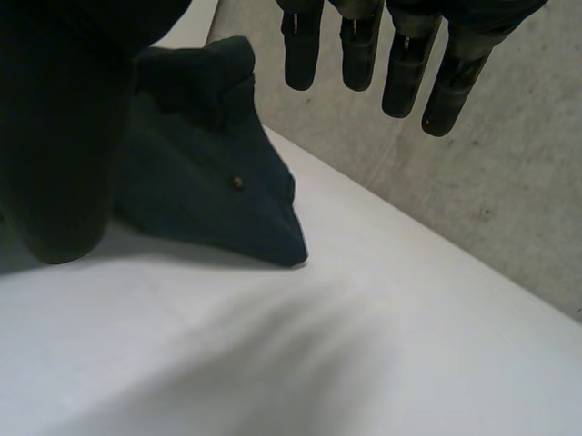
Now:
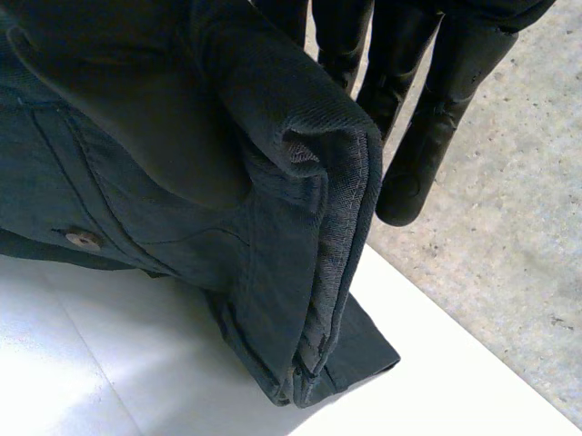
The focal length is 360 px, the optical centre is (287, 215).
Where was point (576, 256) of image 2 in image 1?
out of view
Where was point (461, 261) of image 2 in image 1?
[516, 222]
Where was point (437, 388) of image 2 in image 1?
[510, 343]
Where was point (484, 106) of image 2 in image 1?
[519, 59]
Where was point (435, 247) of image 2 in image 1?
[486, 212]
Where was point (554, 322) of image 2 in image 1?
out of view
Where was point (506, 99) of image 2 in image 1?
[543, 47]
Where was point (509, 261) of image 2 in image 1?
[570, 214]
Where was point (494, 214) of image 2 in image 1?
[546, 168]
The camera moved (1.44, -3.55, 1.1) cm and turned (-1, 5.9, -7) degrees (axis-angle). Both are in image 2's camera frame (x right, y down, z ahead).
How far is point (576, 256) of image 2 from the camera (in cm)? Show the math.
In image 1: out of view, so can't triangulate
Estimated depth ≈ 52.2 cm
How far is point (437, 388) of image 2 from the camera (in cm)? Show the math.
In image 1: (510, 343)
Lens distortion: small
With the camera's turn undone = (510, 343) rotated by (1, -5.9, 7) degrees = (445, 352)
Disparity in y = 352 − 388 = -36 px
Pixels from centre = 352 − 215 = 137 px
Depth = (focal length × move down − pixels from centre × move ahead) ÷ disparity = (360 × (-3.55) − 137 × 1.1) ÷ (-36) = (-1278 − 150.7) ÷ (-36) = -1428.7 ÷ (-36) = 39.7 cm
